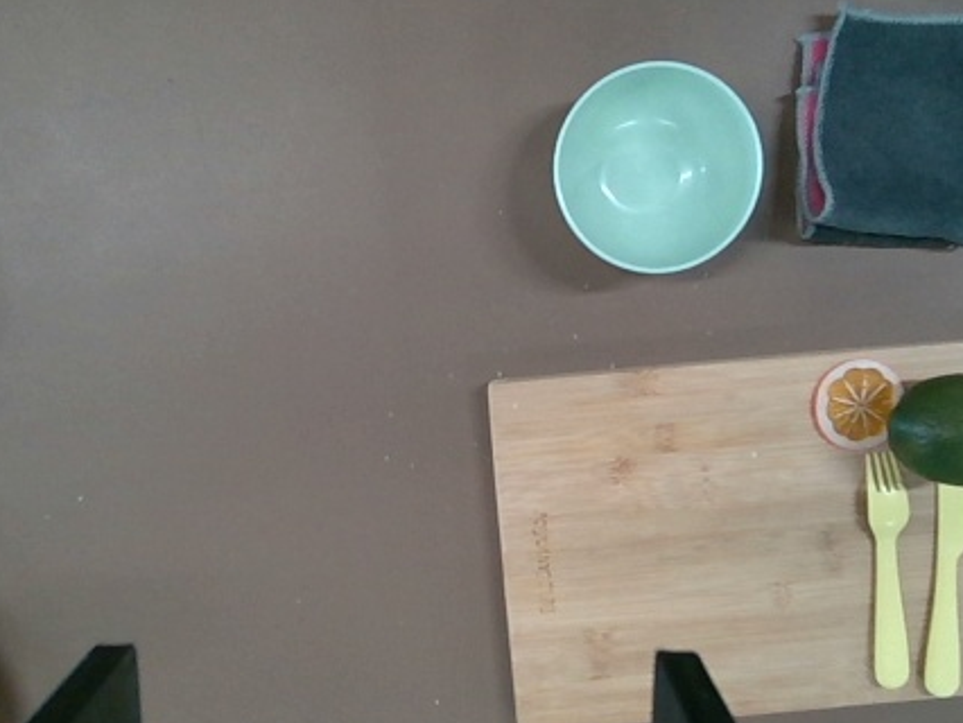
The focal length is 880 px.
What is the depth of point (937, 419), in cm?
50.5
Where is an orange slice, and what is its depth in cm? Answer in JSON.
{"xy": [855, 396], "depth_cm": 54.8}
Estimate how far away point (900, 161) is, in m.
0.53
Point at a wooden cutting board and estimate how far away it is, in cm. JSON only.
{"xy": [679, 509], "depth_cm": 56.3}
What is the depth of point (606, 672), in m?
0.58
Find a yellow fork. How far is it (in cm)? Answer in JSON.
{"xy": [880, 468], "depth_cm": 55.2}
